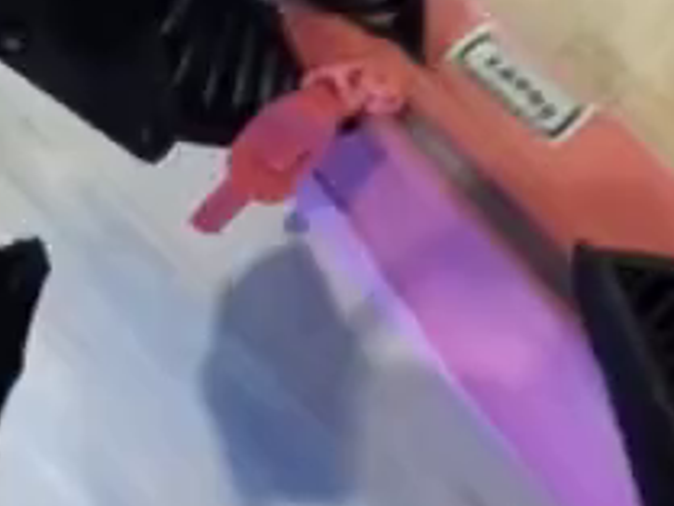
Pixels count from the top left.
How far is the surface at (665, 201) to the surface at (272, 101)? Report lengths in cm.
I'd say 10.3 cm.

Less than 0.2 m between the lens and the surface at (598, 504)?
No.

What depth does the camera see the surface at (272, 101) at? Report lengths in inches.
That's 10.1 in.

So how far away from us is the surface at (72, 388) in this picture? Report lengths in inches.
Estimated at 14.7 in.

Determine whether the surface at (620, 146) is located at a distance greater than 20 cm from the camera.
Yes.

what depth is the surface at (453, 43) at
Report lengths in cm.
29.8 cm or so.

